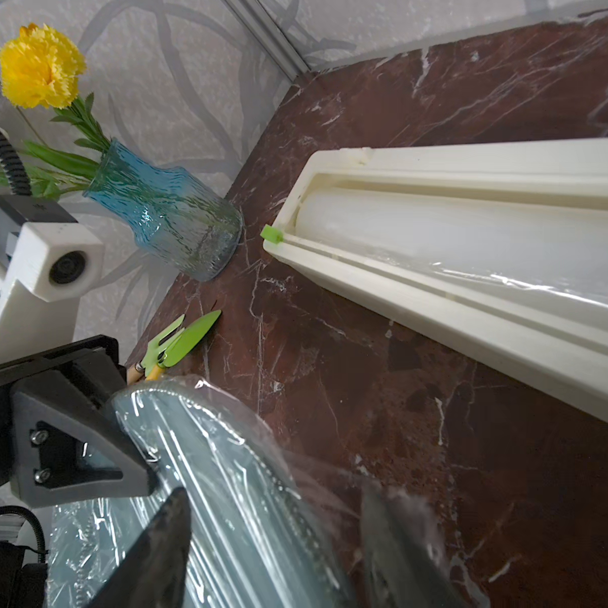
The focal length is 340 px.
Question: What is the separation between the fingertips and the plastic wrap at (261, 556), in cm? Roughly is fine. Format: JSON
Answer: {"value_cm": 2}

